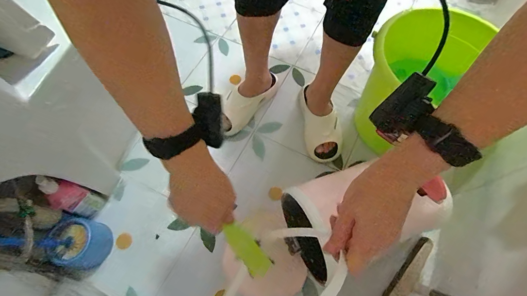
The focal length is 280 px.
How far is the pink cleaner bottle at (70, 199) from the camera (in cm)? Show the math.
Endpoints: (35, 182), (106, 202)
Actual size ≈ 18.0 cm
Apparent size = √((106 - 35)² + (202 - 182)²) = 74 px
Distance from the camera = focal length × actual size / apparent size = 280 × 18.0 / 74 = 68.1 cm
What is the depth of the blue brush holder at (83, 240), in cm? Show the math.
Endpoints: (45, 238), (113, 238)
Actual size ≈ 16.4 cm
Apparent size = 113 - 45 = 68 px
Distance from the camera = focal length × actual size / apparent size = 280 × 16.4 / 68 = 67.5 cm
